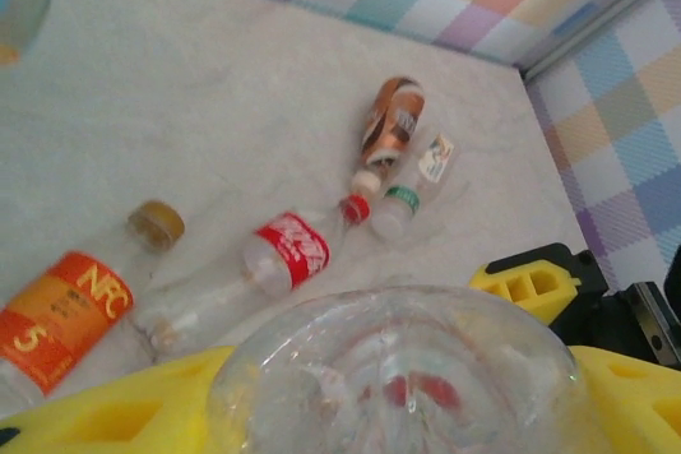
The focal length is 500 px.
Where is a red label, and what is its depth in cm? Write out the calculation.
Position in the image: (299, 245)
Edge pixels: (277, 217), (315, 274)
Size in pixels = sqrt((315 - 277)**2 + (274 - 217)**2) = 69 px
True size ~ 6.2 cm
Depth = focal length * true size / size in pixels = 500 * 6.2 / 69 = 44.9 cm
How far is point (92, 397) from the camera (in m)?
0.07
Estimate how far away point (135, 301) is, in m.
0.36
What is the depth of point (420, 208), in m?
0.58
